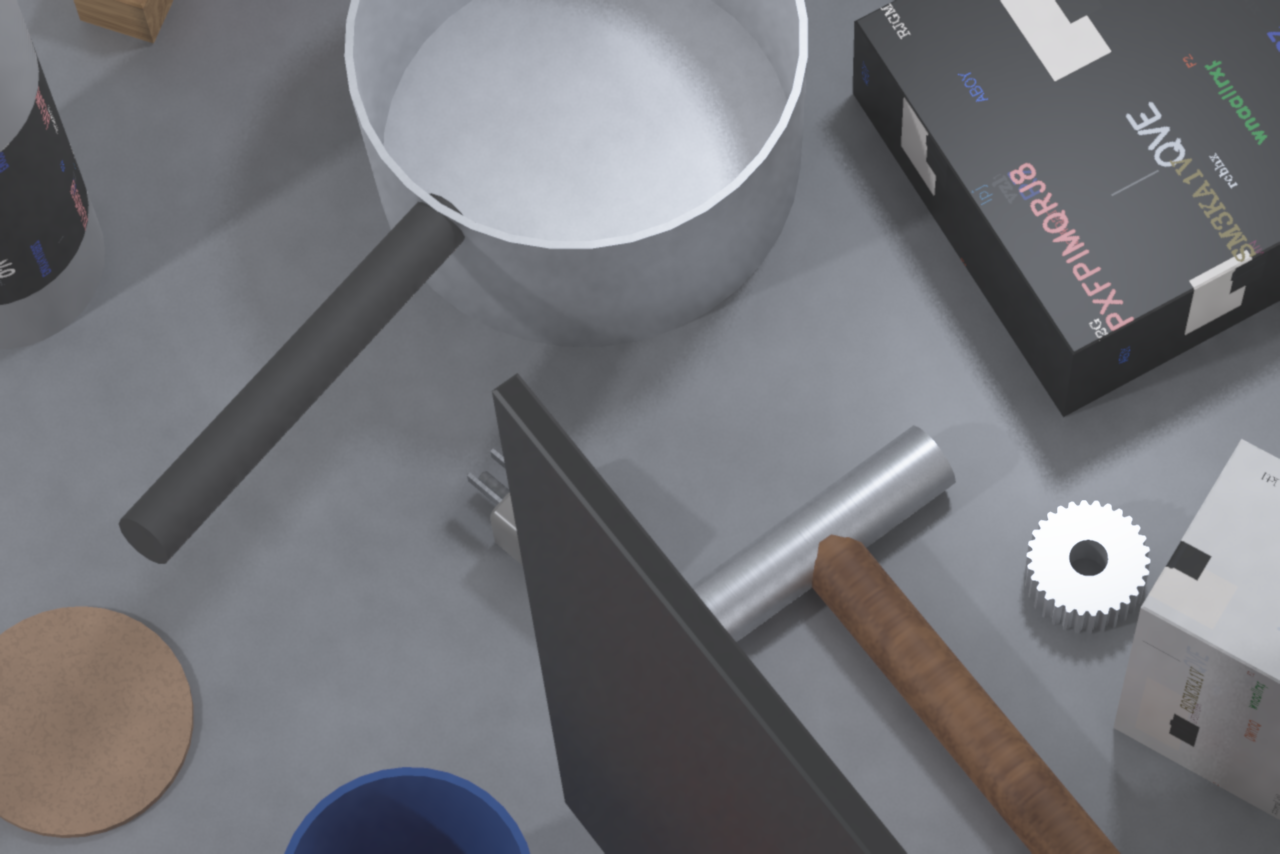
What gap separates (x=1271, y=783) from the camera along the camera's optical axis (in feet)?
4.782

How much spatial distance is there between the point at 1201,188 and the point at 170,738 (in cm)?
42.8

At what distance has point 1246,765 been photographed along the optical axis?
1.456m

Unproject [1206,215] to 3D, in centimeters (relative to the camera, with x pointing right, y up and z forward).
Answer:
(20.7, 7.7, 151.1)

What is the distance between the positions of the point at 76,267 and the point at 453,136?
15.6 cm

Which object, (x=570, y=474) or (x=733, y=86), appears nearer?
(x=570, y=474)

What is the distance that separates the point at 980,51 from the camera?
5.050ft

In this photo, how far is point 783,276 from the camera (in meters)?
1.574

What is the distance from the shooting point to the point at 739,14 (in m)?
1.605

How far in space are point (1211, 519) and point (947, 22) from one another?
0.251 m

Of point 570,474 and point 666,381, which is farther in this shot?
point 666,381

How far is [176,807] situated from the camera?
150.3 centimetres

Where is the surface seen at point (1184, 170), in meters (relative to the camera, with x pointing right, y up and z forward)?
(0.200, 0.094, 1.518)

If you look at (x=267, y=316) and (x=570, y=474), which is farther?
(x=267, y=316)

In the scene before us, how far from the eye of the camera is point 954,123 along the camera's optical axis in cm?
152.8

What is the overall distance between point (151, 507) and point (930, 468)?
29.3 cm

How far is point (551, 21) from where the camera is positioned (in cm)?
161.5
